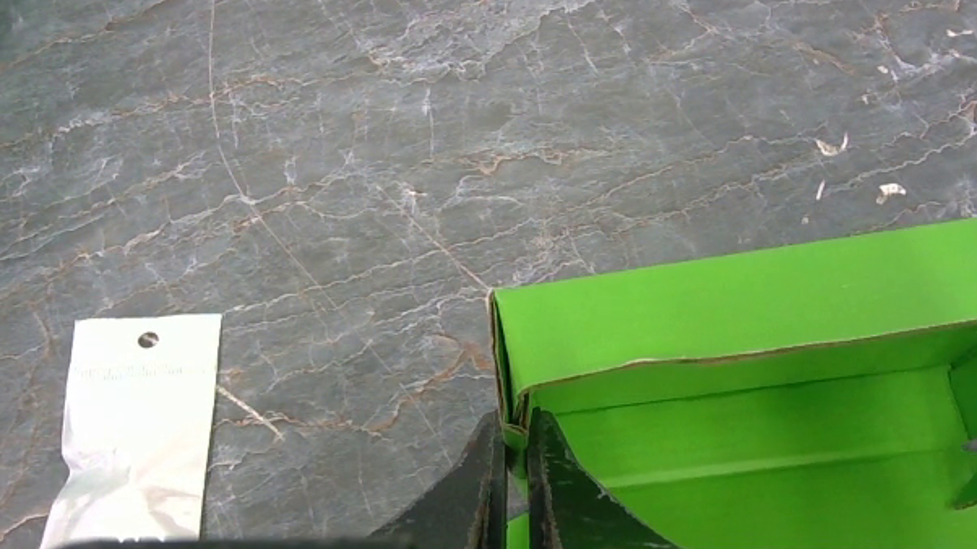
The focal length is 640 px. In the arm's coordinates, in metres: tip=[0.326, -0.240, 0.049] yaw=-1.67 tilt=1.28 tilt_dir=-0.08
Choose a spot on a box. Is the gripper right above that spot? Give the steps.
Box: at (823, 397)
Going straight down, the gripper lands at: (519, 432)
Error right in the image: about 0.086 m
Error up in the image: about 0.018 m
Image right, in the arm's axes = (cos(yaw), sin(yaw)) = (cos(-1.67), sin(-1.67)) = (-0.099, -0.995)
Image up, in the arm's axes = (-sin(yaw), cos(yaw)) = (0.995, -0.099)
Move = error right * image right + error up * image up = 0.086 * (-0.099, -0.995) + 0.018 * (0.995, -0.099) = (0.009, -0.087) m
Target = tip + move = (0.326, -0.240) + (0.009, -0.087) = (0.335, -0.327) m
Distance to move = sqrt(0.009^2 + (-0.087)^2) = 0.087 m
Lined up (within 0.02 m)? 0.087 >= 0.02, so no
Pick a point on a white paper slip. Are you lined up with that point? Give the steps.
White paper slip: at (142, 372)
Going straight down, the gripper lands at: (519, 432)
Error right in the image: about -0.122 m
Error up in the image: about 0.031 m
Image right, in the arm's axes = (cos(yaw), sin(yaw)) = (cos(-1.67), sin(-1.67)) = (-0.099, -0.995)
Image up, in the arm's axes = (-sin(yaw), cos(yaw)) = (0.995, -0.099)
Move = error right * image right + error up * image up = -0.122 * (-0.099, -0.995) + 0.031 * (0.995, -0.099) = (0.043, 0.118) m
Target = tip + move = (0.326, -0.240) + (0.043, 0.118) = (0.369, -0.122) m
Distance to move = sqrt(0.043^2 + 0.118^2) = 0.126 m
Lined up (within 0.02 m)? 0.126 >= 0.02, so no
